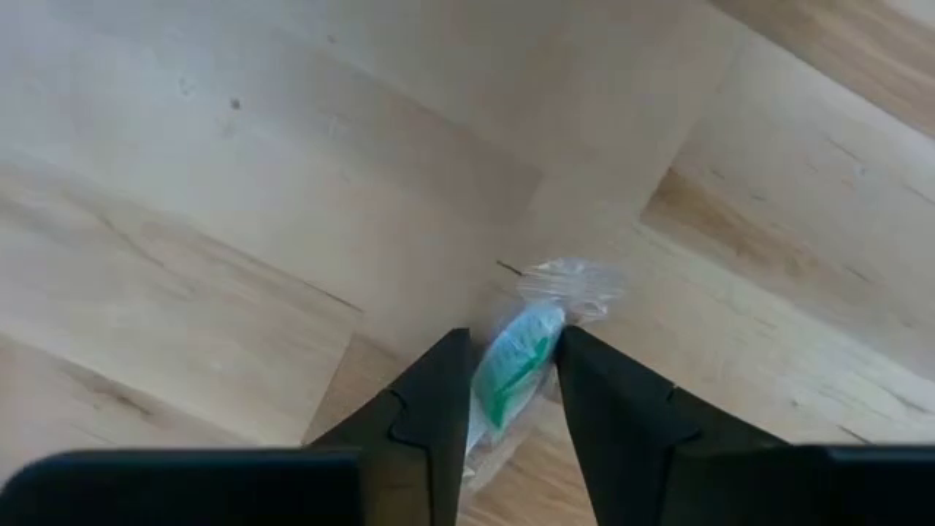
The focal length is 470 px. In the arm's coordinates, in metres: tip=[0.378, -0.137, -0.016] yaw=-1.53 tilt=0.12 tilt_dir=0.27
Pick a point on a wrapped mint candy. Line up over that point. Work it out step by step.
Wrapped mint candy: at (510, 364)
Going straight down, the gripper lands at: (521, 343)
Gap right in the image ≈ -0.003 m
Gap up in the image ≈ 0.000 m
Image right, in the arm's axes = (cos(yaw), sin(yaw)) = (cos(-1.53), sin(-1.53)) = (0.041, -0.999)
Image up, in the arm's axes = (-sin(yaw), cos(yaw)) = (0.999, 0.041)
Move = gap right × image right + gap up × image up = -0.003 × (0.041, -0.999) + 0.000 × (0.999, 0.041) = (0.000, 0.003) m
New position = tip + move = (0.378, -0.137) + (0.000, 0.003) = (0.378, -0.134) m
Distance to move = √(0.000² + 0.003²) = 0.003 m
Lined up to begin with (within 0.02 m)? 0.003 < 0.02, so yes
